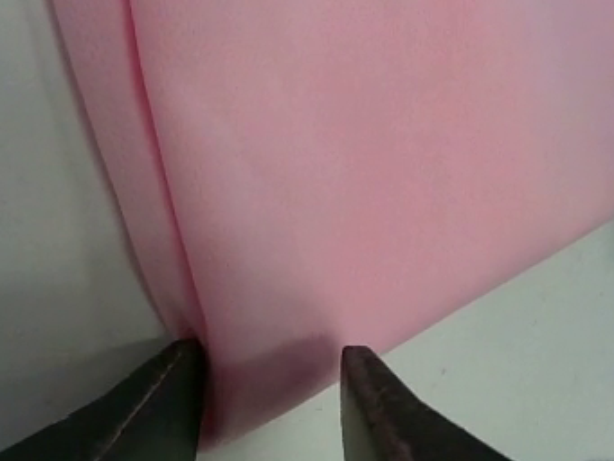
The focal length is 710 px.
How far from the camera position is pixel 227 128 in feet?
0.449

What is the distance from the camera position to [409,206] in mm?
179

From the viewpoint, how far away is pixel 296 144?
150mm

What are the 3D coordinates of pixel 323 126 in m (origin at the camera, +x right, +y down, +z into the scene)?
(0.003, -0.022, 0.155)

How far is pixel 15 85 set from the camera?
0.390 ft

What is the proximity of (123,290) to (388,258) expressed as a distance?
0.068m

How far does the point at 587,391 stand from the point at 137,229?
22.1cm

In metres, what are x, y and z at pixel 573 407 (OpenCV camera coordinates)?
(0.107, 0.071, 0.278)

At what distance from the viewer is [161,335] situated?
0.472 ft

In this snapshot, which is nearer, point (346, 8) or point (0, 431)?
point (0, 431)

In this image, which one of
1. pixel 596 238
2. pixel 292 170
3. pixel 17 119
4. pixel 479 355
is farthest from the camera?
pixel 596 238

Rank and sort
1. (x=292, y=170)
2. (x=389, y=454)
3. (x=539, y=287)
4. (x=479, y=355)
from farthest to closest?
1. (x=539, y=287)
2. (x=479, y=355)
3. (x=292, y=170)
4. (x=389, y=454)

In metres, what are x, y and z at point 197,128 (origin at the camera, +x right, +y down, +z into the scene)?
(-0.020, -0.019, 0.132)

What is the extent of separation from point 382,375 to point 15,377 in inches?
2.57

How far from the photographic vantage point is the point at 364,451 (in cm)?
9.9

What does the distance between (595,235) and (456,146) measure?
112 mm

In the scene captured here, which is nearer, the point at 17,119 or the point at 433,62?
the point at 17,119

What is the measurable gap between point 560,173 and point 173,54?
147mm

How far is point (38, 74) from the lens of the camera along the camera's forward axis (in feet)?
0.398

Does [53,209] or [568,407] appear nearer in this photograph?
[53,209]

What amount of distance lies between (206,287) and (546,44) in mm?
135

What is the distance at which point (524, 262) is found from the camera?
0.749ft

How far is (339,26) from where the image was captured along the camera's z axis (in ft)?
0.508
